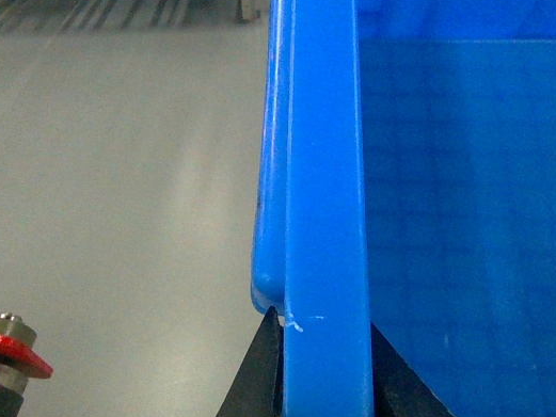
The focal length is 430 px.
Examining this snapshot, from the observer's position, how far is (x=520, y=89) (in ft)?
0.924

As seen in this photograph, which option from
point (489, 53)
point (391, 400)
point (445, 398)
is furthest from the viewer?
point (489, 53)

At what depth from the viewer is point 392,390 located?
72 millimetres

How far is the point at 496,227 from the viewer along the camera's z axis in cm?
24.9

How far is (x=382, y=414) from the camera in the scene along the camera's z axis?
7.7cm

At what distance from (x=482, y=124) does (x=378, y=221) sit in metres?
0.094

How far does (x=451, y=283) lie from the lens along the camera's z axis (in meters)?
0.235

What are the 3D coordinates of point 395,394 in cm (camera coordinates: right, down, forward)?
(2.0, 3.1, 7.2)

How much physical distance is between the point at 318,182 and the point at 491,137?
230mm

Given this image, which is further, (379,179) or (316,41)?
(379,179)

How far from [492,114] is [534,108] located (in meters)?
0.028

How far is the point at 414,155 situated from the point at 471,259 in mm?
70

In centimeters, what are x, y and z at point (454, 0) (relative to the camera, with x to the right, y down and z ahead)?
(10.6, -12.6, 26.7)

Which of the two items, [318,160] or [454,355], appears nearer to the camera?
[318,160]

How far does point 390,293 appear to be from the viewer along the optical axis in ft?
0.771

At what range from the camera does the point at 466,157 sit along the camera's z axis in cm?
26.5

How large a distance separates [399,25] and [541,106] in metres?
0.104

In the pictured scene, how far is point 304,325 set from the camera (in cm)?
7.1

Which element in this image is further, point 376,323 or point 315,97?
point 376,323

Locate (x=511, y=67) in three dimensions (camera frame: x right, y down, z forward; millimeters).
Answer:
(152, -92, 287)

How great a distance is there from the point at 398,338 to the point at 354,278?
16.6cm

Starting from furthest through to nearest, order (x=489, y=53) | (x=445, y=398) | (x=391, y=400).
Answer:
(x=489, y=53)
(x=445, y=398)
(x=391, y=400)

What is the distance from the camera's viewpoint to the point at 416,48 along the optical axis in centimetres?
29.2
